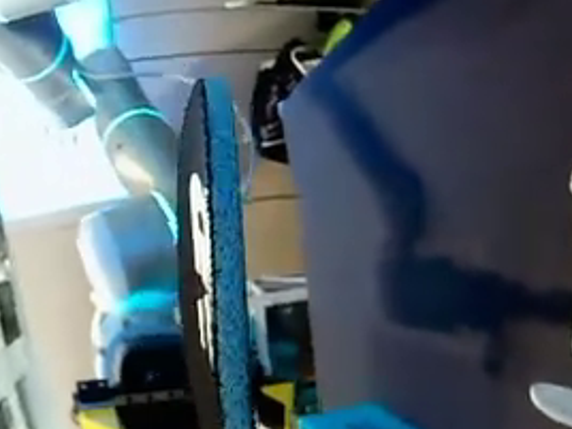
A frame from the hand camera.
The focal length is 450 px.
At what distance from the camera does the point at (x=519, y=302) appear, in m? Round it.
About 0.42 m
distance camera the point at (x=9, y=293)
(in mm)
About 5854 mm
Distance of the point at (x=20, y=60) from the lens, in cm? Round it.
About 43 cm
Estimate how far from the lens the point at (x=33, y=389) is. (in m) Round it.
About 5.79 m
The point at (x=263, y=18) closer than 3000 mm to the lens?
Yep
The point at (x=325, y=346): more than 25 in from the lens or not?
Yep
